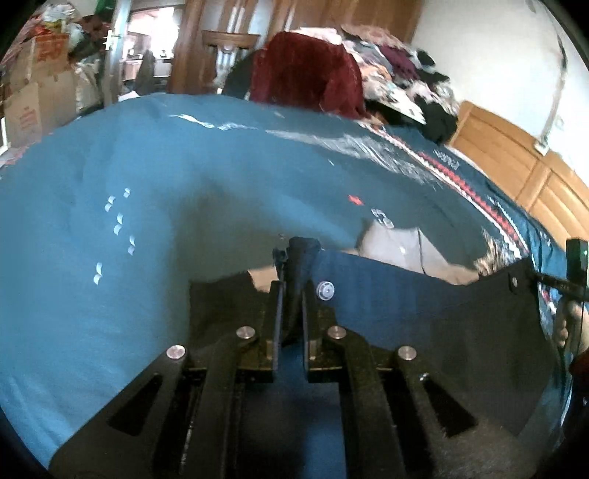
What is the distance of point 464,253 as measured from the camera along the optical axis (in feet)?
1.093

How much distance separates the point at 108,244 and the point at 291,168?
11.69 inches

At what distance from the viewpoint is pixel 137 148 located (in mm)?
292

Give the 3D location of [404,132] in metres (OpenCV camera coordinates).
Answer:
(0.589, -0.573, 1.010)

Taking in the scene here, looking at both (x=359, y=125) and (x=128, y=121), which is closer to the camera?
(x=128, y=121)

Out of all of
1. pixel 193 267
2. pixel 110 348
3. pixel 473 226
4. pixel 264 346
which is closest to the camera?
pixel 264 346

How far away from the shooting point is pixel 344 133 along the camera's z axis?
27.03 inches

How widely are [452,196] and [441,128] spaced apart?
872mm

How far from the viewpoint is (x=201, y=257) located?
0.193m

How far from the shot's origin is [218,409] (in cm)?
4.5

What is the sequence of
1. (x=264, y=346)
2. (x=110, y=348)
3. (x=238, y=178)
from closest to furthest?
(x=264, y=346), (x=110, y=348), (x=238, y=178)

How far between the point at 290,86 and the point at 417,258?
1.044 m

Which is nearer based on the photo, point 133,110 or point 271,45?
point 133,110

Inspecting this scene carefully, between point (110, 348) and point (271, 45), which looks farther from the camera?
point (271, 45)

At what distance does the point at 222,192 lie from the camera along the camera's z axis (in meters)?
0.270

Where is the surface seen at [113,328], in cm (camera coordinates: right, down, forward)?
(-13.0, 6.4, 11.8)

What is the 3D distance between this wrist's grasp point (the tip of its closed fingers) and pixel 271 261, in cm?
8.6

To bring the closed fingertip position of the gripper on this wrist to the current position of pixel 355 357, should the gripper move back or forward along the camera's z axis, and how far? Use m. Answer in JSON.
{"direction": "back", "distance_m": 0.065}

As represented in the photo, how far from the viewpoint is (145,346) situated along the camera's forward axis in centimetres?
12.0

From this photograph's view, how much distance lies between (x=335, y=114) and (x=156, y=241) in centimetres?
104.1

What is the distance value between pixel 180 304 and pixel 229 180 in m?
0.192

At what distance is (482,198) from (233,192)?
77.2cm

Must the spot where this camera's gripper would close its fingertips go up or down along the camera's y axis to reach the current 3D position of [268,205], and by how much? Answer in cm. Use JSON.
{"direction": "up", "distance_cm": 7.9}

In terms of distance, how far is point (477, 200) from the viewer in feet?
1.802

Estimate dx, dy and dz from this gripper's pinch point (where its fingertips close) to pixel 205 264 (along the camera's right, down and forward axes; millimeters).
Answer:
(-76, -15, 58)

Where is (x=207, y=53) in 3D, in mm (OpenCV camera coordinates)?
(-587, -1283, 1095)

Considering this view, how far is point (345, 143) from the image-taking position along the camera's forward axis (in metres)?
0.594
